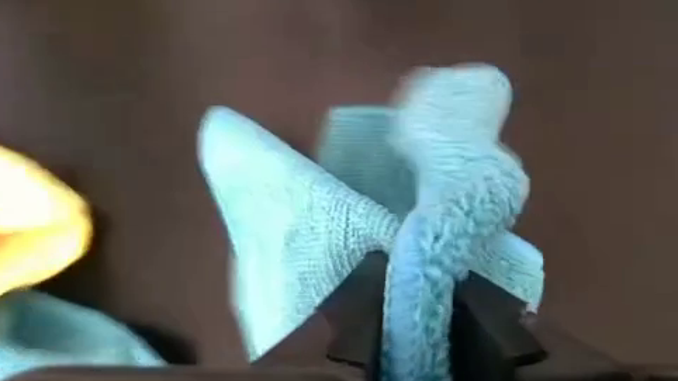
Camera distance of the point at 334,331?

Approximately 6.7 centimetres

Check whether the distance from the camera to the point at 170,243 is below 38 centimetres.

Yes

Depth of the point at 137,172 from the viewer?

Approximately 23.0 centimetres

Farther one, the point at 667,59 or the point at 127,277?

The point at 127,277

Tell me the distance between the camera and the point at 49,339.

Approximately 20.3 centimetres

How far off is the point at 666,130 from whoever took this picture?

Approximately 18.6 centimetres

